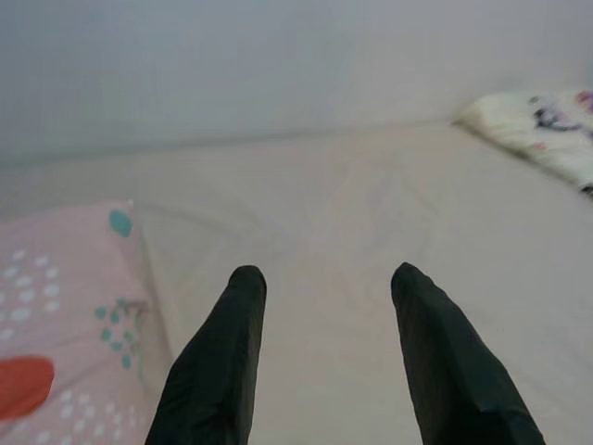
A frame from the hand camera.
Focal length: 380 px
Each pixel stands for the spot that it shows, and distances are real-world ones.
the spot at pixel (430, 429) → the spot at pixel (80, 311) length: 0.367 m
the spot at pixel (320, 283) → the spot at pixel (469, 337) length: 0.491 m
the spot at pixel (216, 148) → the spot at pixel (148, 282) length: 0.403 m
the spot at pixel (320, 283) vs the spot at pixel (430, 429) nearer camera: the spot at pixel (430, 429)
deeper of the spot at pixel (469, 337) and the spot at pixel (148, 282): the spot at pixel (148, 282)
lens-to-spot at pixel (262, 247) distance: 0.614 m
